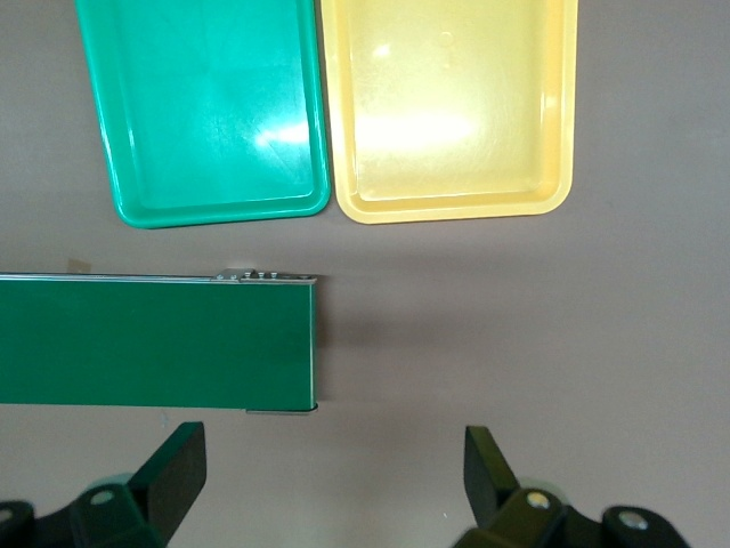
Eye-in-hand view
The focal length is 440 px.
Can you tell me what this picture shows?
A view past two black gripper fingers shows a green tray and a yellow tray side by side on a plain greyish surface, with the end of a dark-green conveyor belt on the left.
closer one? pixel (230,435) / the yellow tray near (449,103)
the yellow tray near (449,103)
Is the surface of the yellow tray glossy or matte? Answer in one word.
Glossy
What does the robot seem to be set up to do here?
Possibly sorting items into trays
